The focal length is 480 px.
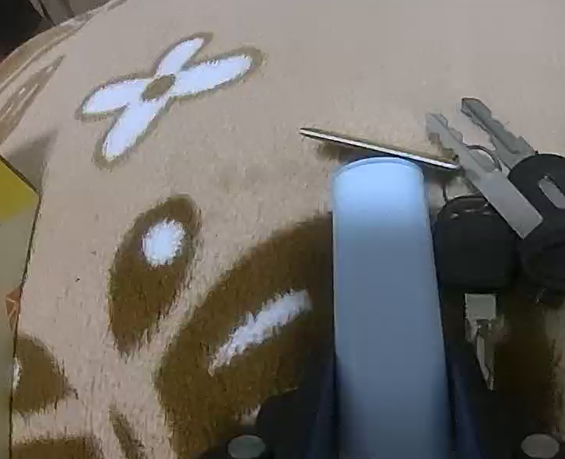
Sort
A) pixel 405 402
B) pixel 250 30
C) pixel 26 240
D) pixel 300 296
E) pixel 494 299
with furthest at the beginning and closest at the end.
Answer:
pixel 250 30
pixel 26 240
pixel 300 296
pixel 494 299
pixel 405 402

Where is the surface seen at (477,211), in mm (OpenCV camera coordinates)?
(58, -5, 135)

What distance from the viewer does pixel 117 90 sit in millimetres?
252

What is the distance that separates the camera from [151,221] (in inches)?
7.18

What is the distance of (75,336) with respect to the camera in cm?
16.8

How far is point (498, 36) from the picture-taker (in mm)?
181

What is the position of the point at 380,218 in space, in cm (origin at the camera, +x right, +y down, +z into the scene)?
(2.6, -0.3, 12.7)

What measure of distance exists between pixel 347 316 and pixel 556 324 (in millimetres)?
59

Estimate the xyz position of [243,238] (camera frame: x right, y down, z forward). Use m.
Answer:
(-0.013, 0.003, 0.163)

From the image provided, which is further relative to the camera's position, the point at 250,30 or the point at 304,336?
the point at 250,30

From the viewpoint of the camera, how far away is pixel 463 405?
86 mm

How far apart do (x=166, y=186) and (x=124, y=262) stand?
0.035 meters

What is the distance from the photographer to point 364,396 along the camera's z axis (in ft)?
0.333

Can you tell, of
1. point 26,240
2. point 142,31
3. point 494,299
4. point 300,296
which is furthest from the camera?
point 142,31

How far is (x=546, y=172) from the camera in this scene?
0.445 feet

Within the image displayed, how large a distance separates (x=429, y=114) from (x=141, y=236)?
0.117 meters

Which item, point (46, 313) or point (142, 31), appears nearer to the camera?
point (46, 313)

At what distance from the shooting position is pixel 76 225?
19.9cm

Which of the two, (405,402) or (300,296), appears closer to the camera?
(405,402)

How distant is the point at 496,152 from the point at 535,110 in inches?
1.14

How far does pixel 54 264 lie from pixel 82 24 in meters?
0.269

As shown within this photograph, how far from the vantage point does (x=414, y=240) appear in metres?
0.122

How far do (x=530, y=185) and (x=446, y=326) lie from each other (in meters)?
0.052
